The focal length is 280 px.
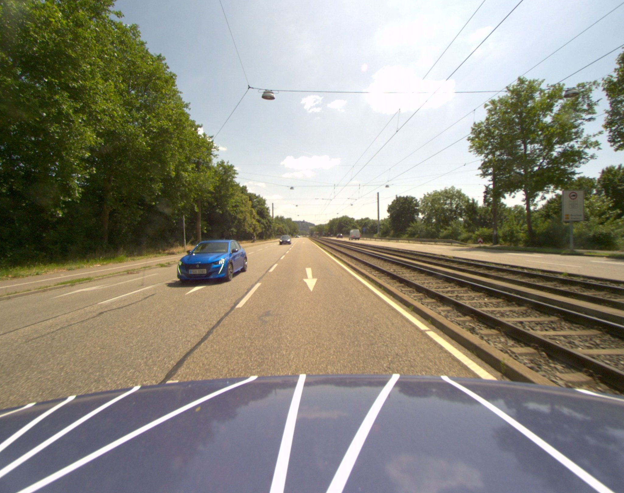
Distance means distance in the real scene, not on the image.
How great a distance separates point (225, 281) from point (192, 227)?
1030 inches

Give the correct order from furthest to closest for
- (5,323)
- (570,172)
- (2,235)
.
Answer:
(570,172) > (2,235) > (5,323)

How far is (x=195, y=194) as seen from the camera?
2559cm

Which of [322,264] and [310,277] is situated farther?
[322,264]

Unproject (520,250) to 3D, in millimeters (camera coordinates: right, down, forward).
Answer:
(18362, 335, 25114)

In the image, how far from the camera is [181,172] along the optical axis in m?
22.6

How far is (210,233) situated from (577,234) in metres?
41.2

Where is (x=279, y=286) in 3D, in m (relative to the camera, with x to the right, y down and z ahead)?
(-1.08, 1.29, 9.00)

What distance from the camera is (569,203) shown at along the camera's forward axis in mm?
21355

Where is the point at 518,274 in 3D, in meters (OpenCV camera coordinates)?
(7.28, 0.97, 10.06)

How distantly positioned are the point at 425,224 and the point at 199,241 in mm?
43558

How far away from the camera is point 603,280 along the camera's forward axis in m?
9.43

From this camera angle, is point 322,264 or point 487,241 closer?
point 322,264

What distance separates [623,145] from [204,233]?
42396 millimetres

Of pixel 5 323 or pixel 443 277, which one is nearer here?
pixel 5 323

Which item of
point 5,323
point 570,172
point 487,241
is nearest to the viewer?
point 5,323

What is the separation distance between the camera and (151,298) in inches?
306

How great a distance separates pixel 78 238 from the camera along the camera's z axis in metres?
18.5

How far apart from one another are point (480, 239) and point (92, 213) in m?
36.7

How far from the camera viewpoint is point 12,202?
1745 cm

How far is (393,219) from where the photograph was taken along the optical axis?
65158 millimetres

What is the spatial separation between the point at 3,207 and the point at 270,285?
18563 millimetres

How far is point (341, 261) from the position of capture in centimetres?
1497
